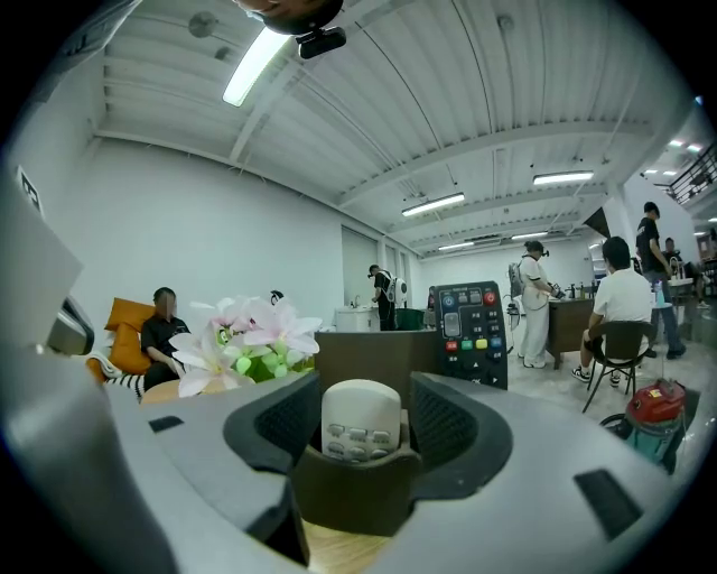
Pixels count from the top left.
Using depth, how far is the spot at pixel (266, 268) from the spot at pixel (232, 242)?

about 0.545 metres

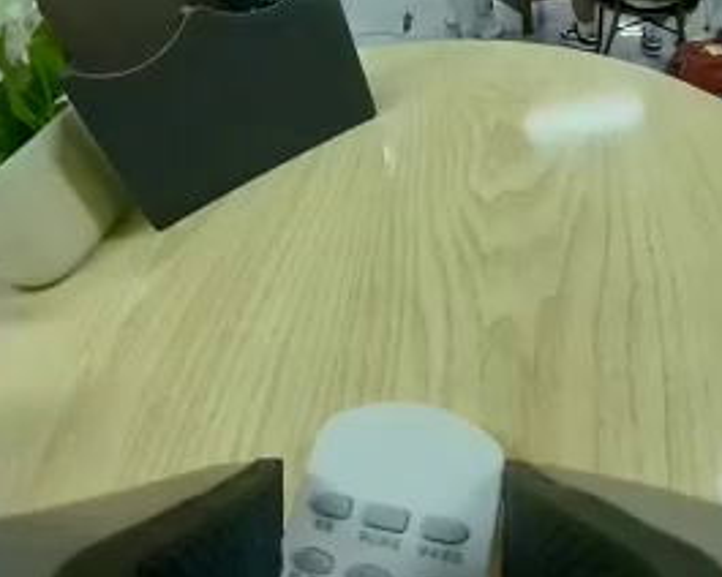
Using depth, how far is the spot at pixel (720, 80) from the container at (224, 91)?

about 1.166 metres

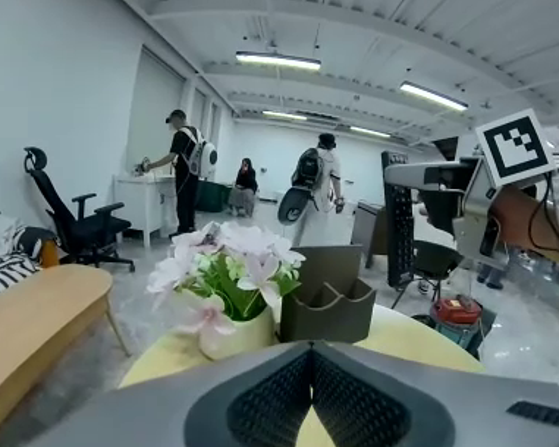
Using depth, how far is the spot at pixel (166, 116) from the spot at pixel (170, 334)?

about 4.136 metres

